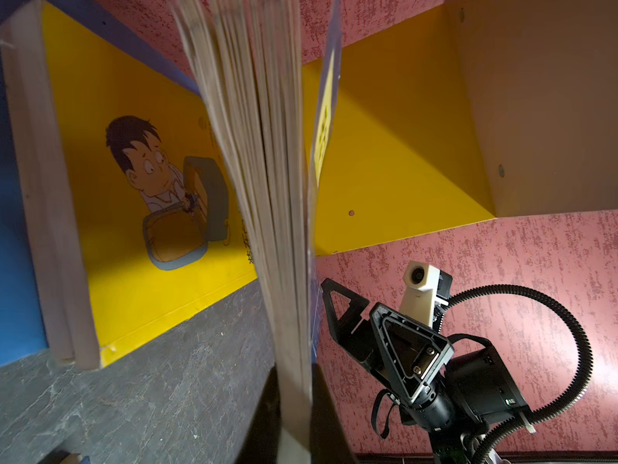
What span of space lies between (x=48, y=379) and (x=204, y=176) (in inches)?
8.52

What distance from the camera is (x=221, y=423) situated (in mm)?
405

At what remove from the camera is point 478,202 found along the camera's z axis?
256 millimetres

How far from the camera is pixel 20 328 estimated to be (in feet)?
0.332

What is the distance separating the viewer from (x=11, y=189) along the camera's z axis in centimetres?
10.6

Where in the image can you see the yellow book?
[151, 161]

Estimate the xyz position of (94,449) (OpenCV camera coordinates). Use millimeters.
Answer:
(-203, 191, 235)

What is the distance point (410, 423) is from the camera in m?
0.326

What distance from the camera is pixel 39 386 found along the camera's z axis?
20.6cm

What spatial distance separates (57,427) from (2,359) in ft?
0.617

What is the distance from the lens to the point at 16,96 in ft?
0.355

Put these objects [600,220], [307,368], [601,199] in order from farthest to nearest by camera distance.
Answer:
[600,220] → [601,199] → [307,368]

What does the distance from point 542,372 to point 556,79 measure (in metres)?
0.802

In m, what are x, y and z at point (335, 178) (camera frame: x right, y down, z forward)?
(0.028, -0.055, 0.287)

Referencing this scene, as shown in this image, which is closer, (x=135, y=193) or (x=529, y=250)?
(x=135, y=193)

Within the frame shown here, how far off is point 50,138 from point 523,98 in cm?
25.9

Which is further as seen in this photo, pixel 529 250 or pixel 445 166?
pixel 529 250

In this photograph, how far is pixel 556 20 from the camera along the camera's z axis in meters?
0.137
